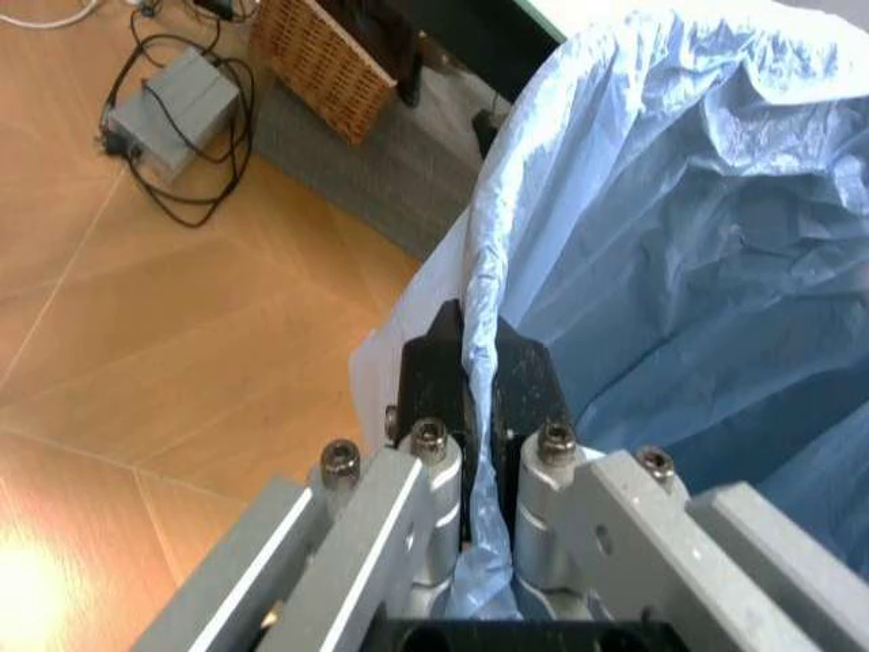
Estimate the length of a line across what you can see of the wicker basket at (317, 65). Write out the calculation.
True size ≈ 17.1 cm
Edges: (294, 89), (348, 34)
Apparent size = sqrt((348 - 294)^2 + (89 - 34)^2) = 77 px
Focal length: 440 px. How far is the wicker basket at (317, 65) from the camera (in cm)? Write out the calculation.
Distance = focal length * true size / apparent size = 440 * 17.1 / 77 = 97.7 cm
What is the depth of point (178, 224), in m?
0.87
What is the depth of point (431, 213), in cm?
111.6
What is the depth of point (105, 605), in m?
0.61
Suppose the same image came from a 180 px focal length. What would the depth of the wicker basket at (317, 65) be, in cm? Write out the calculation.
Distance = focal length * true size / apparent size = 180 * 17.1 / 77 = 40.0 cm
